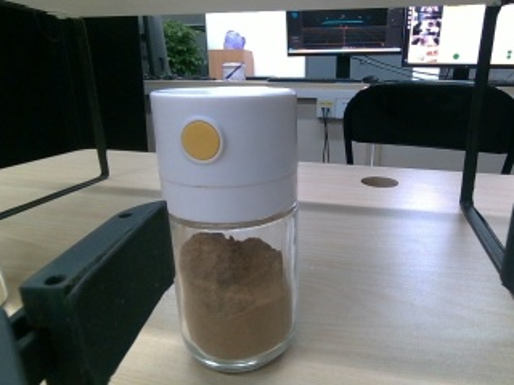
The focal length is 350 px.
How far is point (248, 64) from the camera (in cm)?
448.3
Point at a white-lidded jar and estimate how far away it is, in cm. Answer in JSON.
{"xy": [224, 125], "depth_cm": 12.2}
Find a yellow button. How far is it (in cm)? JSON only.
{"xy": [199, 132], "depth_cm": 12.2}
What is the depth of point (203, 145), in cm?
12.4
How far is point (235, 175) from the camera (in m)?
0.13
